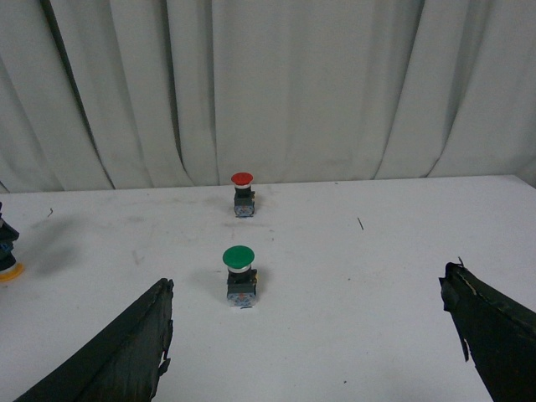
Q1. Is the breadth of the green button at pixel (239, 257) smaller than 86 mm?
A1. Yes

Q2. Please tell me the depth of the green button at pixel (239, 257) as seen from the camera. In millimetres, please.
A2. 394 mm

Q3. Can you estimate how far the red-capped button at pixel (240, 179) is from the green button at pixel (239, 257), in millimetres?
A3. 212 mm

